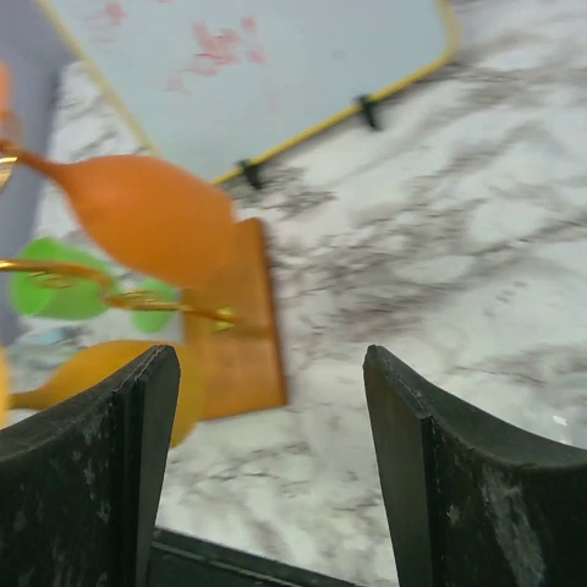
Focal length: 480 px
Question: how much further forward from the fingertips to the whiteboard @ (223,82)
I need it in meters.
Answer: approximately 0.420 m

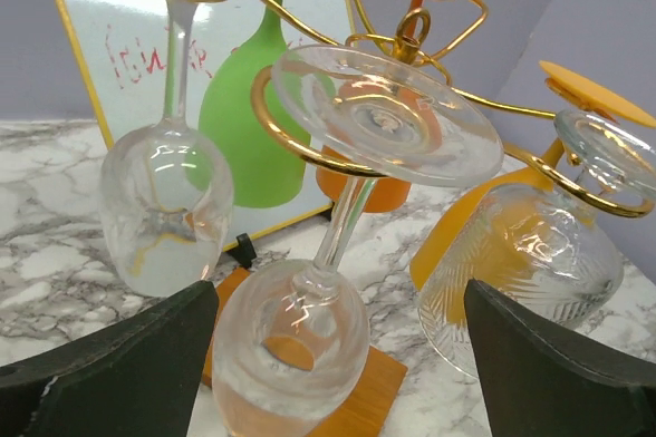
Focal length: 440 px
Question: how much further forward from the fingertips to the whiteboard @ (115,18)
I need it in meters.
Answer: approximately 0.322 m

